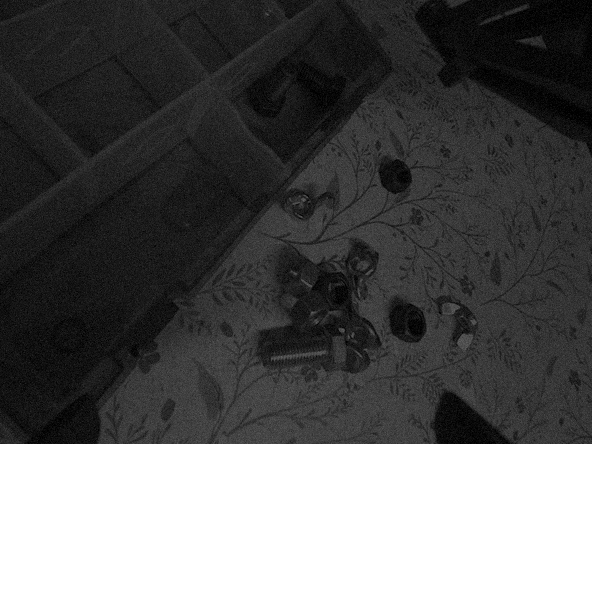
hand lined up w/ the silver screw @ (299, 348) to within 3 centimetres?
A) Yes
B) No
B
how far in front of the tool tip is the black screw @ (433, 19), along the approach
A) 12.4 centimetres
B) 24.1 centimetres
A
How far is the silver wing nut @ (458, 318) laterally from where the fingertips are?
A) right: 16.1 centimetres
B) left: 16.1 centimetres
A
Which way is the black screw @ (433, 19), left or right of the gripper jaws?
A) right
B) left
A
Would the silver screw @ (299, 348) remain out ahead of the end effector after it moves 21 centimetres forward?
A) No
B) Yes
A
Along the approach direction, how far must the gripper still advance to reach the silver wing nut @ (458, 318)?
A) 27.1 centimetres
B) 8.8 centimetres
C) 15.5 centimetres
C
